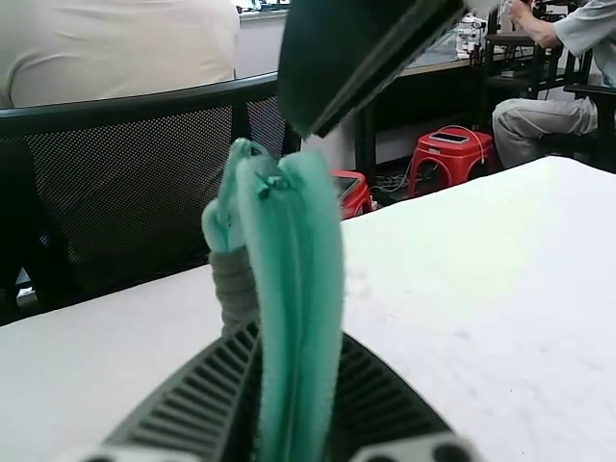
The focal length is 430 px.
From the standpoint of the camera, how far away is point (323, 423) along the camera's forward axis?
99 mm

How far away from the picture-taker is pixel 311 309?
100 mm

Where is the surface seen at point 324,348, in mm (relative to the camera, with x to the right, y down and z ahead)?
(4, 28, 101)

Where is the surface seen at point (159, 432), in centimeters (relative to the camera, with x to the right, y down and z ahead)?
(-3.0, 4.1, 8.8)

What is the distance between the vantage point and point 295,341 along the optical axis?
0.101 metres

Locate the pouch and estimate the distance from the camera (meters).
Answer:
[294,290], 0.101 meters

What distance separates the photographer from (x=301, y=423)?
100 mm

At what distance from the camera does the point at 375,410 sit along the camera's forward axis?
95 millimetres

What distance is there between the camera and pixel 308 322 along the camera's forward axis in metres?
0.101

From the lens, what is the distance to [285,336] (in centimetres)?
10.0

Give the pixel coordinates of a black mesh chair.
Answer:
(116, 184)

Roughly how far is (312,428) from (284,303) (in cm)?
2.9

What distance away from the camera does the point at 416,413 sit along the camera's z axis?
94mm
